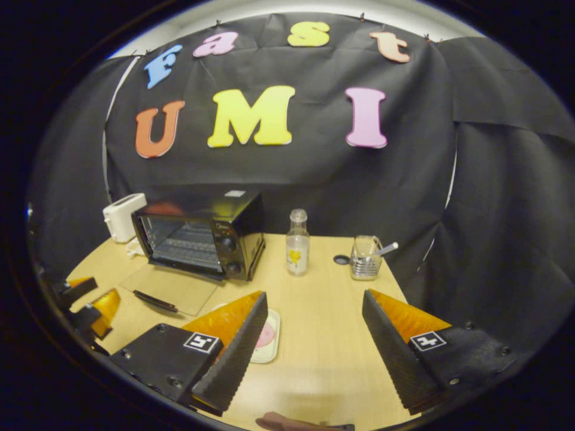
The real-world distance between point (x=407, y=257) and point (x=442, y=296) is approximately 30.7 cm.
Of point (x=442, y=296) and point (x=442, y=111), the one with the larger depth is point (x=442, y=296).
By my estimate, point (x=312, y=349) is 25.8 cm from the camera.
Of point (x=463, y=164) and point (x=407, y=257), the camera is closer to point (x=463, y=164).
